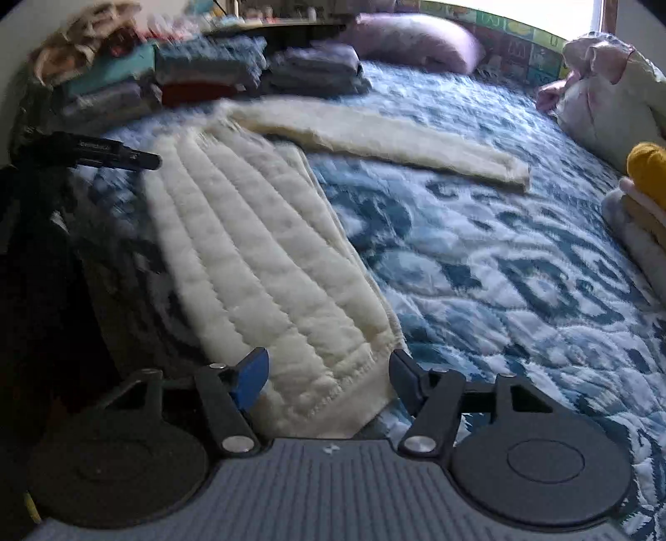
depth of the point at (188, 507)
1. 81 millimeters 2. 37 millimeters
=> 2. 37 millimeters
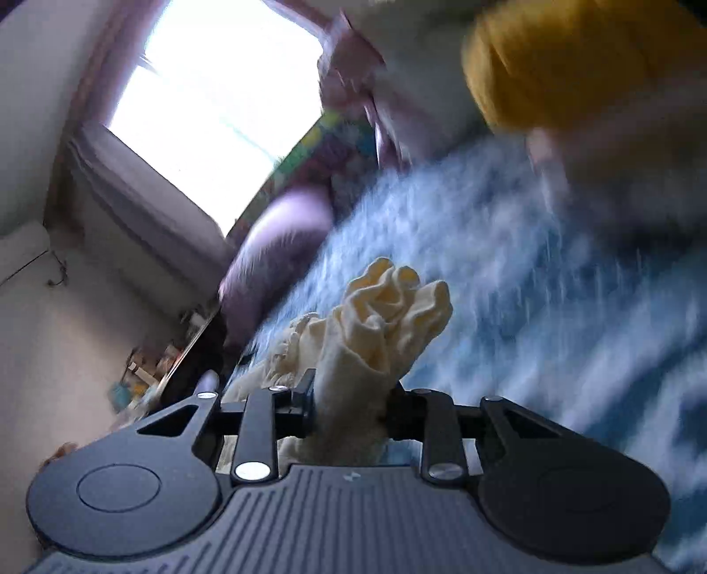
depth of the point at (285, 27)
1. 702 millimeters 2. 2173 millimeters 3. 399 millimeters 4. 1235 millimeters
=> 4. 1235 millimeters
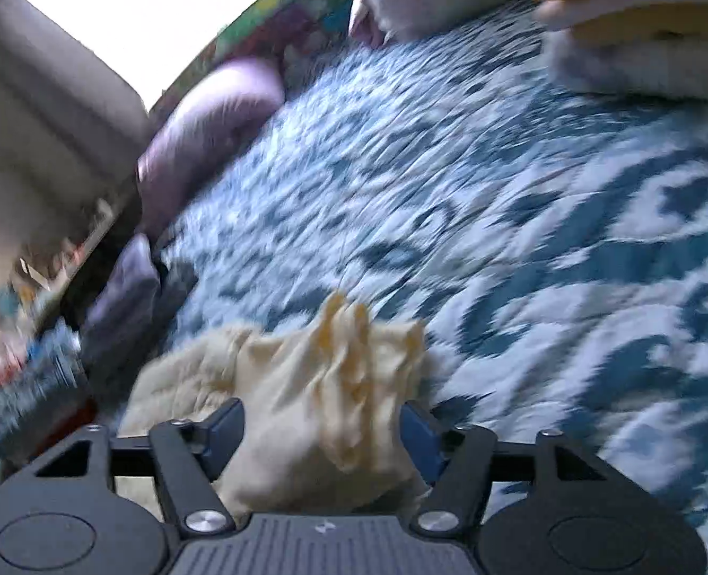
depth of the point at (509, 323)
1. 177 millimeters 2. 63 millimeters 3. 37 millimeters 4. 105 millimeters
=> 1. 177 millimeters
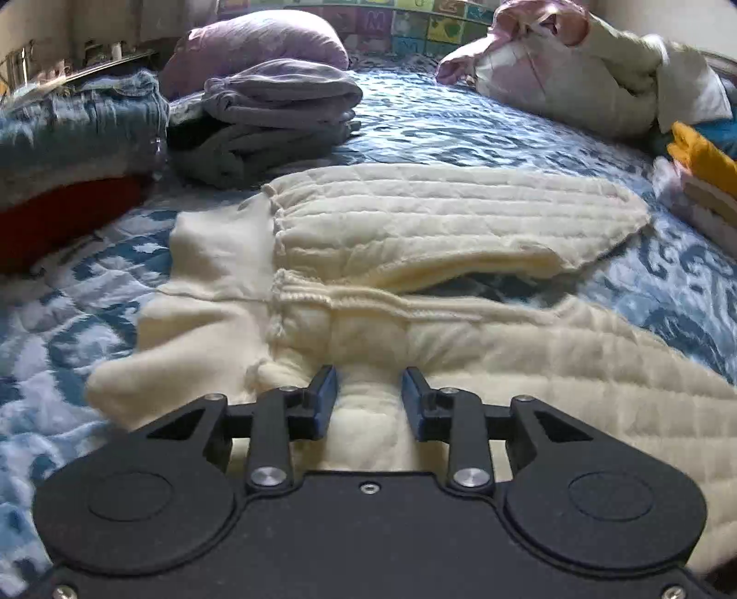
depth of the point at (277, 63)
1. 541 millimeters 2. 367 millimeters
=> 2. 367 millimeters
